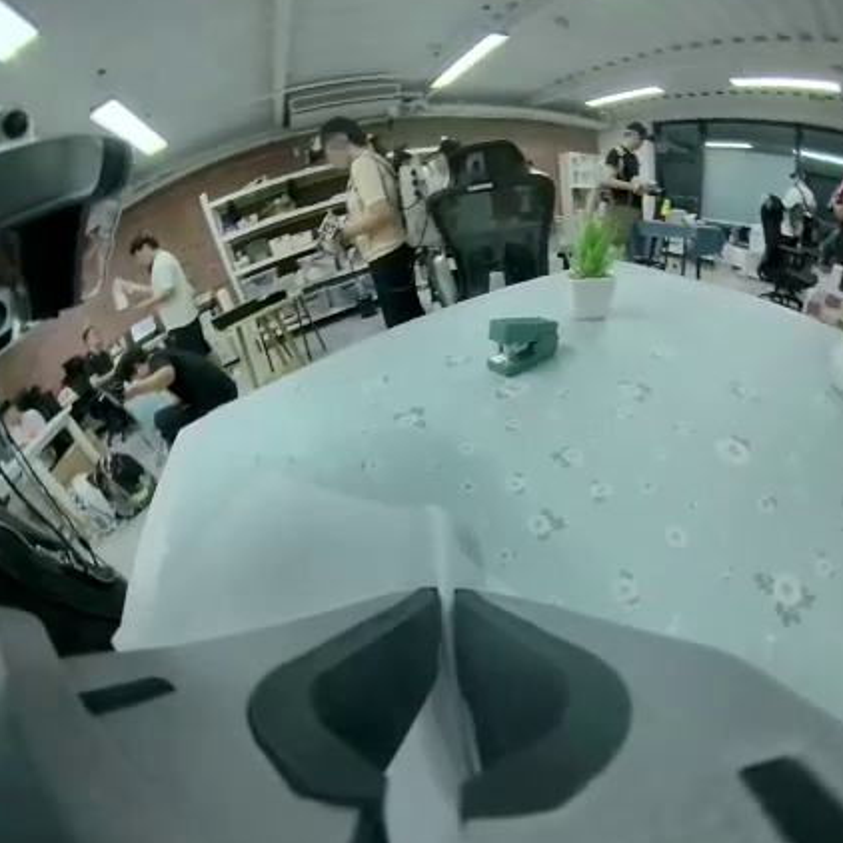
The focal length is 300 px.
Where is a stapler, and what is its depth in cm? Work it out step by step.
Location: (528, 340)
Edges: (523, 318), (523, 370)
Size in pixels = 370 - 318 = 52 px
True size ≈ 4.2 cm
Depth = focal length × true size / size in pixels = 300 × 4.2 / 52 = 24.2 cm
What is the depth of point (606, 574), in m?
0.109
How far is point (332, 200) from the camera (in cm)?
295.2
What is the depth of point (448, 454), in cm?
18.3
